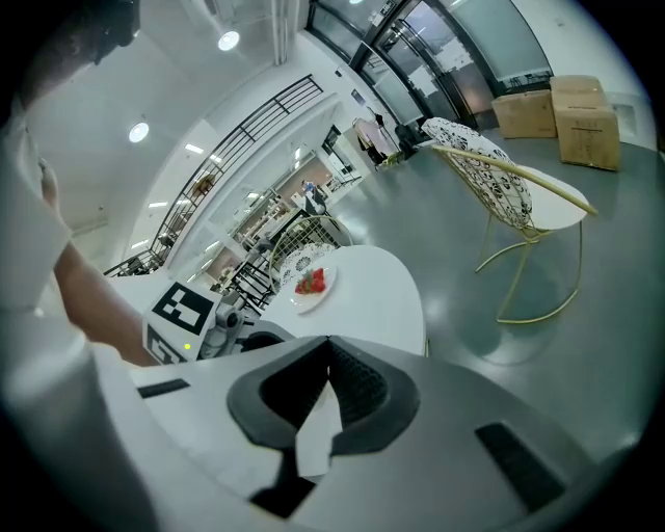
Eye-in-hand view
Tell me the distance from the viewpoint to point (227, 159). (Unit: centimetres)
349.3 centimetres

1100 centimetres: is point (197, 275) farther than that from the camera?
no

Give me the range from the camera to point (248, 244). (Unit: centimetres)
440.0 centimetres

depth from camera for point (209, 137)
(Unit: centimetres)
306.5 centimetres

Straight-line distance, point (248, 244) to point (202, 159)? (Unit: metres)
2.973 metres

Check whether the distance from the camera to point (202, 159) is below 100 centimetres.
no

